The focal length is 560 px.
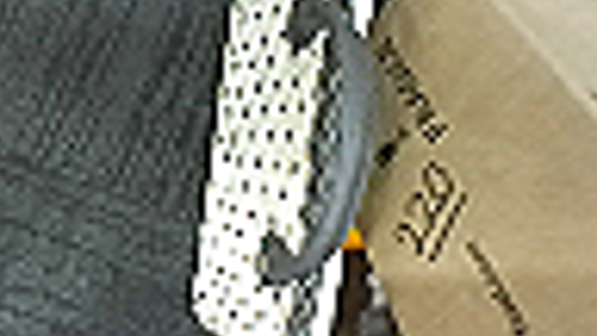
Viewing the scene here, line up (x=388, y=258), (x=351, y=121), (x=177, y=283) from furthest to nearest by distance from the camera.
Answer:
1. (x=177, y=283)
2. (x=388, y=258)
3. (x=351, y=121)

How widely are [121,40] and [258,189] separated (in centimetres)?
15.7

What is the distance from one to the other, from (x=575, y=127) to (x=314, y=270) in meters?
0.119

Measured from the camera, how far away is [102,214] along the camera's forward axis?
1.274ft

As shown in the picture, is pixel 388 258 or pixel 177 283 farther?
pixel 177 283

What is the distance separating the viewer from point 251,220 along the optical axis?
0.348 meters

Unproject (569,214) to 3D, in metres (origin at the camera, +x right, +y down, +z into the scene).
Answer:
(0.102, 0.018, 0.230)

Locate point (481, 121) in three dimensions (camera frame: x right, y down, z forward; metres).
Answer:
(0.082, -0.021, 0.269)

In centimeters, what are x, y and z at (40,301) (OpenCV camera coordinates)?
(-18.2, 9.5, 37.1)

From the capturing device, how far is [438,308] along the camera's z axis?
0.896 ft

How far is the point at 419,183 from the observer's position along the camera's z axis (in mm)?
294

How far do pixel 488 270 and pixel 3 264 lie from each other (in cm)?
30.4

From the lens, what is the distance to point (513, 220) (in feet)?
0.816

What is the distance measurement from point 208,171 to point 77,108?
0.107 meters

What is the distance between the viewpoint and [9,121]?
1.181 ft

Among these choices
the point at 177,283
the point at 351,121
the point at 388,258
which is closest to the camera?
the point at 351,121

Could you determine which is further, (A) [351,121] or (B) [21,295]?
(B) [21,295]

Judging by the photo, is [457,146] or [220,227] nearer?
[457,146]

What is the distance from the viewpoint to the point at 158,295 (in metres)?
0.408

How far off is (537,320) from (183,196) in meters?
0.258

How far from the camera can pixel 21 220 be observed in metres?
0.365

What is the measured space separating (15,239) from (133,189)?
0.293ft

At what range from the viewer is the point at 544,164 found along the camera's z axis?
0.790 ft
